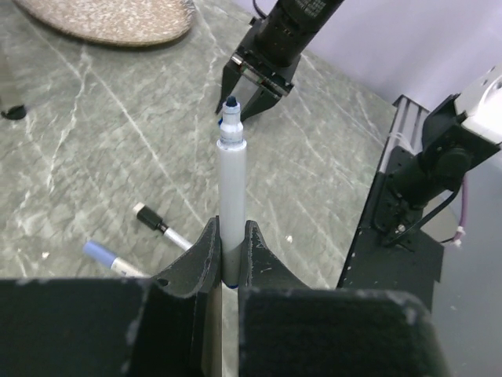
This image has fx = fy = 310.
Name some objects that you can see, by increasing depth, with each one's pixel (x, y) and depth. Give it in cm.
- blue-capped white marker: [100, 253], 27.3 cm
- brown speckled round mat: [122, 23], 46.5 cm

